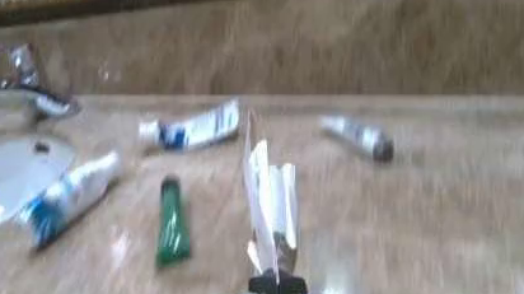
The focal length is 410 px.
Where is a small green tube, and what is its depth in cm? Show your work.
Position in the image: (172, 241)
Edges: (173, 177), (173, 262)
Apparent span = 262 − 177 = 85 px
Actual span ≈ 9.4 cm
Depth = focal length × actual span ÷ apparent span = 410 × 9.4 ÷ 85 = 45.3 cm
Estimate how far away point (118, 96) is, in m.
0.853
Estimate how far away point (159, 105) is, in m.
0.774
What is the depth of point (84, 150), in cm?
68.1
